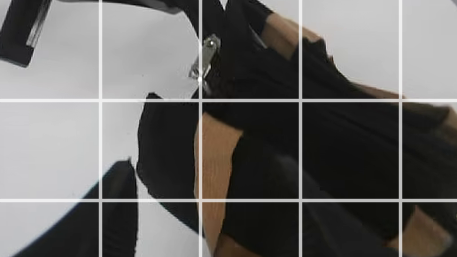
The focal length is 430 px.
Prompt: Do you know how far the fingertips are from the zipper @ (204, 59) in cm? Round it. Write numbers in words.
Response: sixteen centimetres

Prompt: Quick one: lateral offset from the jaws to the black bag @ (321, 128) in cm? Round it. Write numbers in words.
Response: right: seven centimetres

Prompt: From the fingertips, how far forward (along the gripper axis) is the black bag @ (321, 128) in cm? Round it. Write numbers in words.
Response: twelve centimetres

